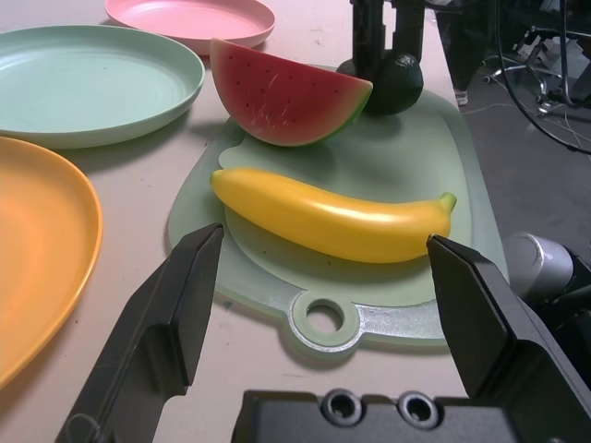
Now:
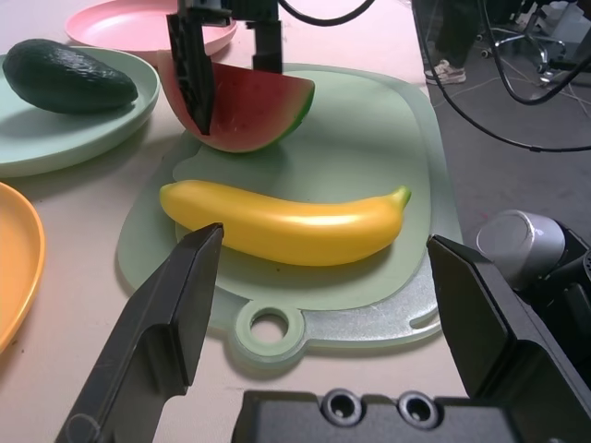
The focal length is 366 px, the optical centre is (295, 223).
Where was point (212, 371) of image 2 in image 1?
[269, 357]
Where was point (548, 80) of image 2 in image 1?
[545, 111]
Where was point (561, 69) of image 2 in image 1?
[559, 102]
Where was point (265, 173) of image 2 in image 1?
[309, 170]
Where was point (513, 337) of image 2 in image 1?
on the gripper
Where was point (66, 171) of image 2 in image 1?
[110, 147]
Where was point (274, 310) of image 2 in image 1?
[328, 302]
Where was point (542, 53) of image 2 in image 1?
[542, 84]
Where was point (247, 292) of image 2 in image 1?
[301, 282]
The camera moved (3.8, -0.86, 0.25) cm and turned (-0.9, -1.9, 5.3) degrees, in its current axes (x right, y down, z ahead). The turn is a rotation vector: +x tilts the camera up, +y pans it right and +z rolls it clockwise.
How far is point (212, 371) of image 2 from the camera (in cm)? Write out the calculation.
Same point in image 1: (269, 357)
Lens distortion: small
Corrected for the turn = (269, 357) rotated by (0.9, 1.9, -5.3) degrees = (293, 352)
Parallax in x = 293 - 212 = 81 px
Pixels from centre = 293 - 295 = -2 px
Depth = (focal length · move right - pixels from centre · move ahead) / parallax = (366 · 3.8 - (-2) · 0.25) / 81 = (1390.8 - (-0.5)) / 81 = 1391.3 / 81 = 17.2 cm
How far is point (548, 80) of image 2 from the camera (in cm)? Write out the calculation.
Same point in image 1: (545, 111)
Lens distortion: small
Corrected for the turn = (545, 111) rotated by (0.9, 1.9, -5.3) degrees = (553, 78)
Parallax in x = 553 - 548 = 5 px, too small to triangulate
Depth by eye ≈ 243.4 cm
